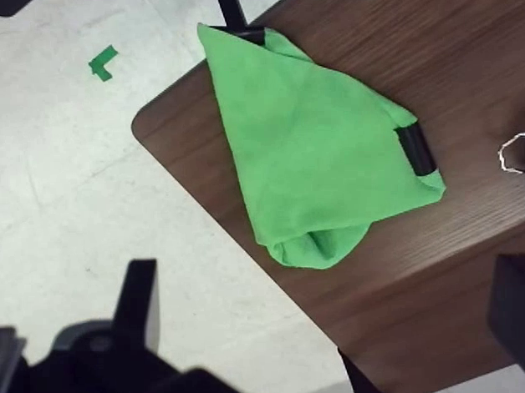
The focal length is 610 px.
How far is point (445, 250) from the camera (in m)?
0.577
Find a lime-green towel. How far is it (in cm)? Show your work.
Position in the image: (317, 153)
Edges: (231, 155), (403, 107)
Size in the image = √((403 - 231)² + (155 - 107)²) = 179 px
Actual size ≈ 15.1 cm
Distance from the camera = focal length · actual size / size in the image = 610 · 15.1 / 179 = 51.5 cm
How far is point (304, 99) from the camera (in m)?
0.512
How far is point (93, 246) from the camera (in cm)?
167.8
